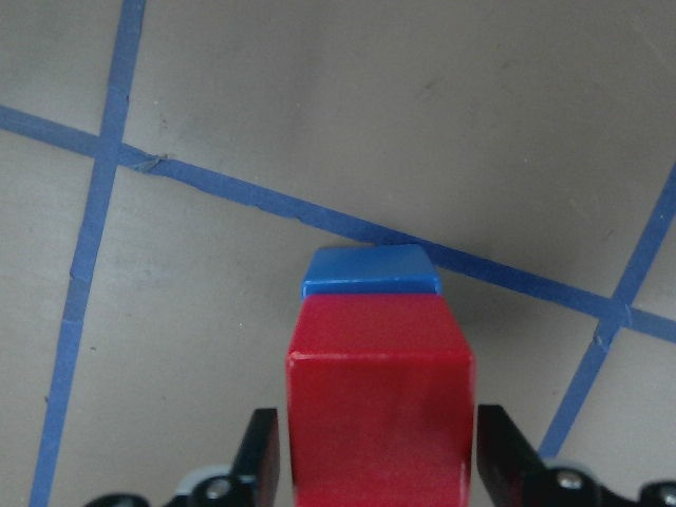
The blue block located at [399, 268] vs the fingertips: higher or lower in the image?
The blue block located at [399, 268] is higher in the image.

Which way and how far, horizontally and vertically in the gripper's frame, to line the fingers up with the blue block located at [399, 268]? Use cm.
Shift 1.0cm right and 4.9cm up.

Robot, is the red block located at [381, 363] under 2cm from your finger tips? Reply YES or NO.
NO

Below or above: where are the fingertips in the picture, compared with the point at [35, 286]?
In the picture, the fingertips are below the point at [35, 286].

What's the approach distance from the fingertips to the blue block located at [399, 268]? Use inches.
Around 1.1in to go.

